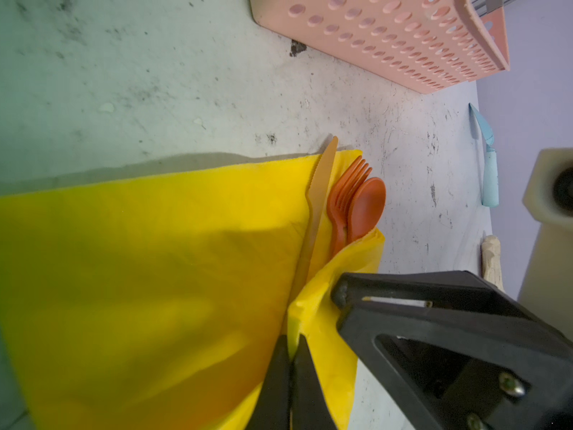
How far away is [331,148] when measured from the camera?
0.166m

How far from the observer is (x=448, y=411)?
0.338 ft

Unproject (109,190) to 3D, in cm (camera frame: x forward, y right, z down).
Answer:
(8.8, -6.3, -0.8)

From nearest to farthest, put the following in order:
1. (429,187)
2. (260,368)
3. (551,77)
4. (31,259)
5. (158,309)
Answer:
(31,259), (158,309), (260,368), (429,187), (551,77)

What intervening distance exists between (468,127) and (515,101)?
0.208m

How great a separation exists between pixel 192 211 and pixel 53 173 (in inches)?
1.77

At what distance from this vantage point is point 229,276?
116mm

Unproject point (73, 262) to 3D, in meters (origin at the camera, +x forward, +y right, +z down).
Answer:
(0.080, -0.069, 0.014)

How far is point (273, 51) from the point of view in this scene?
0.477ft

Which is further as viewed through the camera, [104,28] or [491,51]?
[491,51]

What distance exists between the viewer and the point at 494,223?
1.902 ft

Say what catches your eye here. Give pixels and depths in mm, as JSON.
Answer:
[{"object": "tan knife", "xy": [317, 197], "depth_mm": 154}, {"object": "orange fork", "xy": [342, 201], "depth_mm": 165}, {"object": "napkin", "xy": [141, 278], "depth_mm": 92}]

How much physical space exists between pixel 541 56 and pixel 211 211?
2.533ft

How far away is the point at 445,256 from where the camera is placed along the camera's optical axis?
318 millimetres

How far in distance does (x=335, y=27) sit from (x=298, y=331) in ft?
0.520

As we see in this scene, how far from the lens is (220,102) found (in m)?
0.121

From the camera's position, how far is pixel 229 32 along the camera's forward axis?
0.127 meters

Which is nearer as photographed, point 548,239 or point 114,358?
point 114,358
